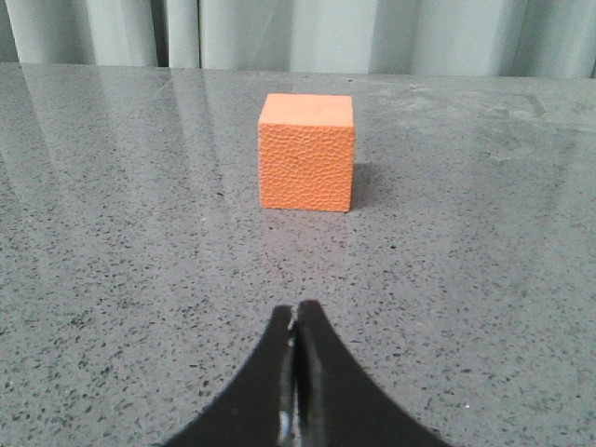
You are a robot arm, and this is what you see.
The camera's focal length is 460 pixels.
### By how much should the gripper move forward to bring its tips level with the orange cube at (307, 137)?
7.0 in

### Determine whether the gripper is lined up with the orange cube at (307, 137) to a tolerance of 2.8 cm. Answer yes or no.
yes

